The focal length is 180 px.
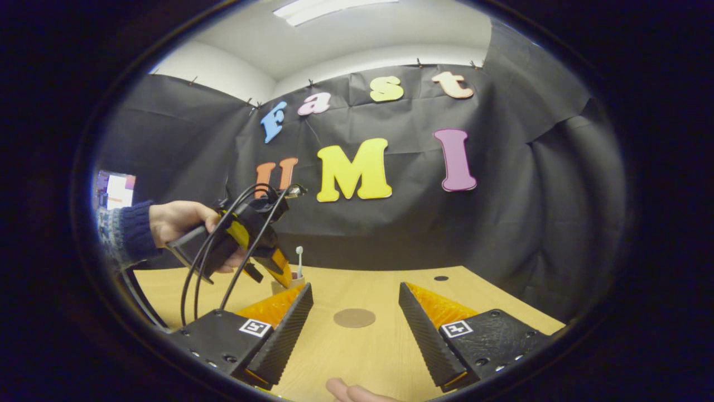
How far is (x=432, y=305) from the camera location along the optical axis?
10.0cm

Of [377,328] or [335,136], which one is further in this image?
[335,136]

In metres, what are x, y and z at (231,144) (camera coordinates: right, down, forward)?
(-1.005, -0.548, 1.056)

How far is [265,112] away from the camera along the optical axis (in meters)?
1.11

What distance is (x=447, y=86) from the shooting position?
69.2 cm

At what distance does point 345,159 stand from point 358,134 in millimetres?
166

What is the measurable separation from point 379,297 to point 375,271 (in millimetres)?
275

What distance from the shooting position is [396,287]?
545 millimetres

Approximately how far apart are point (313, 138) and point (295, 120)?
0.26 m

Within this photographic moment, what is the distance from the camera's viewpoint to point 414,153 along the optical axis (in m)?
0.72

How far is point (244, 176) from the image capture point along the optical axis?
103.5 cm

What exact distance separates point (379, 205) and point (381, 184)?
10.5 centimetres

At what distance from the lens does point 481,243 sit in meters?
0.61

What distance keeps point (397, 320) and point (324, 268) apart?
1.792 ft

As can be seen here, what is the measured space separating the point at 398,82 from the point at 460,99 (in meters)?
0.39

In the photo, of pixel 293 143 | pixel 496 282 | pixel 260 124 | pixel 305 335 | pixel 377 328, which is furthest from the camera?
pixel 260 124

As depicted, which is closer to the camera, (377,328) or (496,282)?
(377,328)

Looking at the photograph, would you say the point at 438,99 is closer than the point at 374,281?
No

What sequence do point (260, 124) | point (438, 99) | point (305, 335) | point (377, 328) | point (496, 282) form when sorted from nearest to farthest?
1. point (305, 335)
2. point (377, 328)
3. point (496, 282)
4. point (438, 99)
5. point (260, 124)

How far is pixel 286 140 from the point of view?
996mm

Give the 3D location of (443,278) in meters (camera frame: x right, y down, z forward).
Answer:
(0.314, 0.309, 0.561)

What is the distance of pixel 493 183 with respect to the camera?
592 millimetres

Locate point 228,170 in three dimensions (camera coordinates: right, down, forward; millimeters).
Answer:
(-986, -307, 1063)
